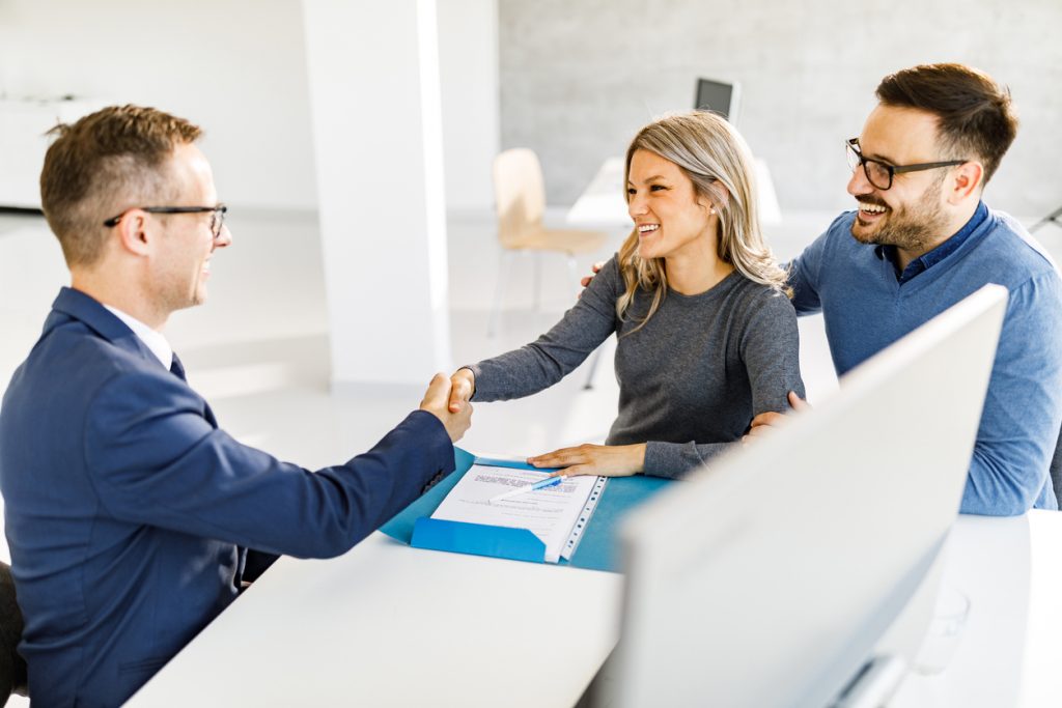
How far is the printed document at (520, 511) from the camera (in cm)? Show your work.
Endpoints: (460, 478), (585, 526)
Real size ~ 22.4 cm
Size in the image = sqrt((585 - 460)**2 + (526 - 478)**2) = 134 px
Focal length ~ 950 px
Distance from the camera = focal length * real size / size in the image = 950 * 22.4 / 134 = 158.8 cm
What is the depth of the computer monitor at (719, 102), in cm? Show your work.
Endpoints: (694, 95), (738, 103)
Real size ~ 22.0 cm
Size in the image = sqrt((738 - 694)**2 + (103 - 95)**2) = 45 px
Distance from the camera = focal length * real size / size in the image = 950 * 22.0 / 45 = 464.4 cm
